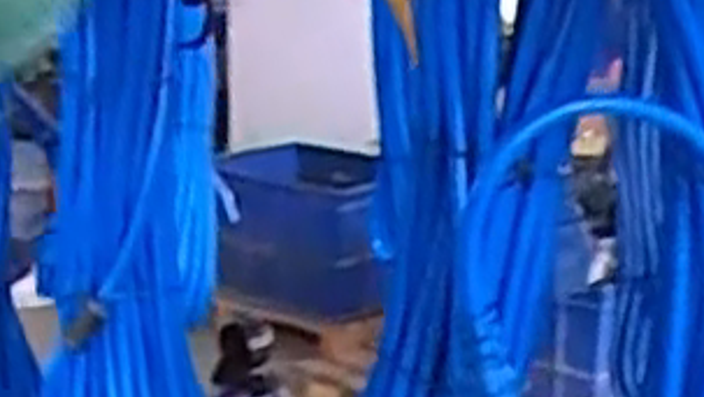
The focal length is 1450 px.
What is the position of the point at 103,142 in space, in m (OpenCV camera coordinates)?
(-0.113, -0.025, 0.682)

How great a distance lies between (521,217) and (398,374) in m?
0.082

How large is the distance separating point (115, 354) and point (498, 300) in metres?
0.194

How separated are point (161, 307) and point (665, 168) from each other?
260 mm

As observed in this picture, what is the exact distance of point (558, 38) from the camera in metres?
0.522

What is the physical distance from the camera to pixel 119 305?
64.5cm

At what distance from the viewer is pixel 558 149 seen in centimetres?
50.1

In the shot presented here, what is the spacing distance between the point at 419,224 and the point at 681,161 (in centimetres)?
12.3

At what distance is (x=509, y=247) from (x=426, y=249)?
36mm

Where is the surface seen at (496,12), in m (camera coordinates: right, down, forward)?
(0.052, -0.067, 0.525)

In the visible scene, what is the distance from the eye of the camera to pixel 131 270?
25.14 inches

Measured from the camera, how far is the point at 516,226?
0.531 metres

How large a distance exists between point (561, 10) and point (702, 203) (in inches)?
3.46

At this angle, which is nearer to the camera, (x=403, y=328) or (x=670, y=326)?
(x=670, y=326)

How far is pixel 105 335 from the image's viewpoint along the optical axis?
653 millimetres

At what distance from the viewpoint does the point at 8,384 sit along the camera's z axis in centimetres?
74.4

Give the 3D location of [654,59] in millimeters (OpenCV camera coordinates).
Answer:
(106, -49, 503)

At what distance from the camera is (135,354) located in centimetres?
66.3

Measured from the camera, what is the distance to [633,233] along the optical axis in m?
0.517
